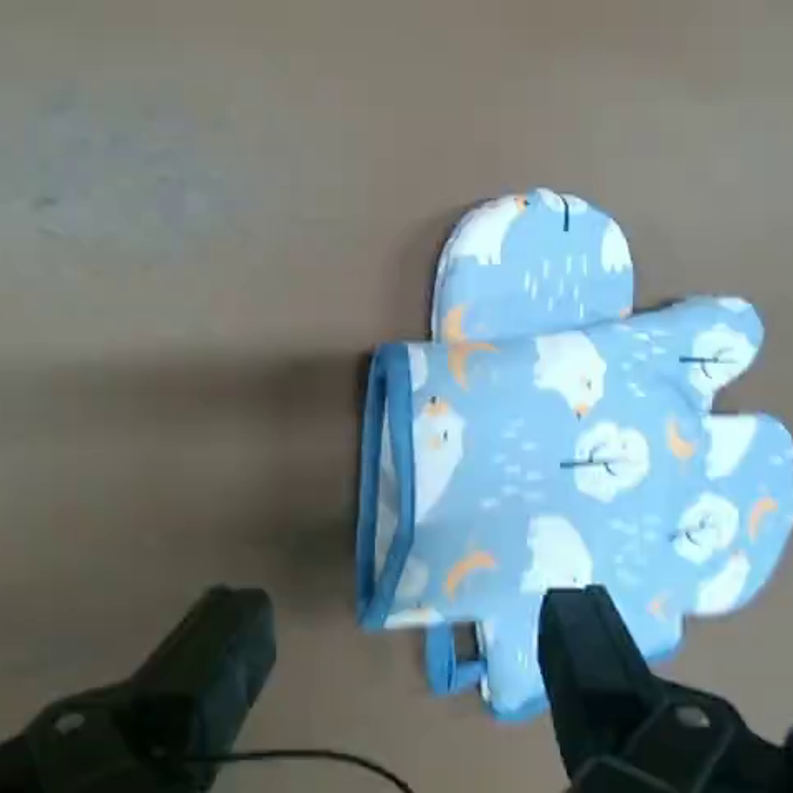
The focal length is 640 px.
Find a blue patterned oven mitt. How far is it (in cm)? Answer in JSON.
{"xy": [544, 446], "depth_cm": 27.6}
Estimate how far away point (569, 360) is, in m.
0.284
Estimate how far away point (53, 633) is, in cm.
25.3
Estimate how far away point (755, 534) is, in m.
0.364
